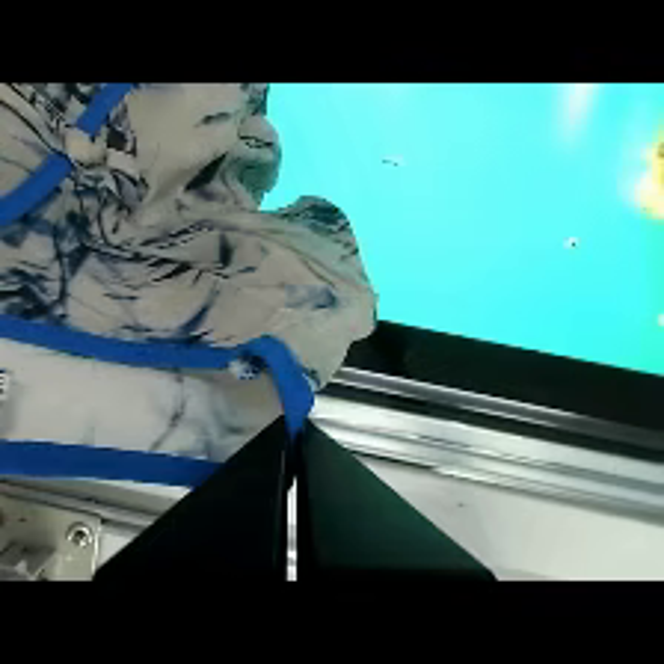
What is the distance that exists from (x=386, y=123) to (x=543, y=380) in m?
0.211

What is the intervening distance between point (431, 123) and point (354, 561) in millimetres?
417

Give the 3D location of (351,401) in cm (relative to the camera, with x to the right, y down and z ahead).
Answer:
(4.7, 2.7, 50.6)

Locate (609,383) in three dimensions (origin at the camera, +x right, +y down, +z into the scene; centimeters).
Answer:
(22.5, 1.3, 47.8)

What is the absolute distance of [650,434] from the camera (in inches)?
18.94

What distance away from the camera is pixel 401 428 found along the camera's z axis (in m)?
0.505

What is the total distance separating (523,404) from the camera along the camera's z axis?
490mm

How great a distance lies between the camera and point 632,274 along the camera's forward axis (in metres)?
0.460

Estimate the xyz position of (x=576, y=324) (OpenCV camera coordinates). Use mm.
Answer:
(200, -29, 472)

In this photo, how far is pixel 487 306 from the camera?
18.81 inches

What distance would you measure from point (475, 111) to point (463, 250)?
91mm

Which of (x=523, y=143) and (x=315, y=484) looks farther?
(x=523, y=143)

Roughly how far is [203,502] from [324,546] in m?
0.027

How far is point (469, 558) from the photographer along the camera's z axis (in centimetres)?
9.8

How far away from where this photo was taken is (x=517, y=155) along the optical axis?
45.3cm

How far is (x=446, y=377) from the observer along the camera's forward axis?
0.493m

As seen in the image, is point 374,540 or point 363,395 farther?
point 363,395

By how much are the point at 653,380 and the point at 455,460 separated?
0.480 feet

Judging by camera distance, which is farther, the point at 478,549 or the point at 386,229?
the point at 386,229

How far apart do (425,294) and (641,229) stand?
146mm

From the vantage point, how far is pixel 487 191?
460 millimetres
